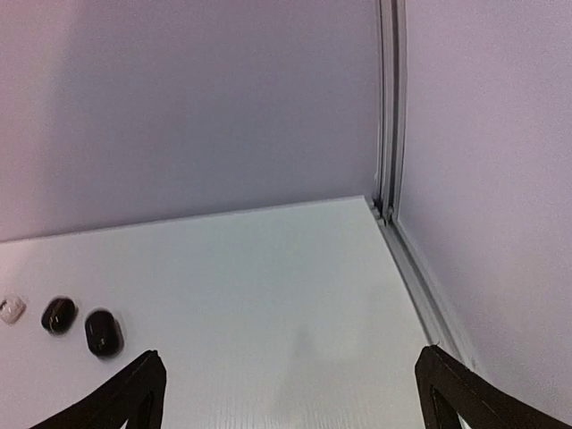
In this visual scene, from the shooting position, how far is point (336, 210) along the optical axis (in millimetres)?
446

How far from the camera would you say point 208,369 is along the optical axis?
257 millimetres

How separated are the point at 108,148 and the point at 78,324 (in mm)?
265

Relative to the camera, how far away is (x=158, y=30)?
12.86 inches

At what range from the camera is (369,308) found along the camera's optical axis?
0.298 m

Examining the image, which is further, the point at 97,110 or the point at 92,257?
the point at 92,257

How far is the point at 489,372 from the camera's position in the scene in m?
0.213

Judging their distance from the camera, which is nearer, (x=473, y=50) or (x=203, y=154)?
(x=473, y=50)

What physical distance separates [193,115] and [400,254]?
33.5 cm

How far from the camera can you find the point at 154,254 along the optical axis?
0.404 m

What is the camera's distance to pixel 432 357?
0.276 feet

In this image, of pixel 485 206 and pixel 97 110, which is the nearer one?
pixel 485 206

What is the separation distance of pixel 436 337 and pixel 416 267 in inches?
4.06

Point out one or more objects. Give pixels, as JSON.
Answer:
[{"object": "white case", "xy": [11, 309]}]

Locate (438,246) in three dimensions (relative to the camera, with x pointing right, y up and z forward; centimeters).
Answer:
(18.4, -4.0, 34.0)

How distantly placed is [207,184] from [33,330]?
0.345m

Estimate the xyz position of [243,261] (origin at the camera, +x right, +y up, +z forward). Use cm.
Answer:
(-5.5, -6.0, 37.7)

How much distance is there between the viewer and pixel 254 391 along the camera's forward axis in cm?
23.6
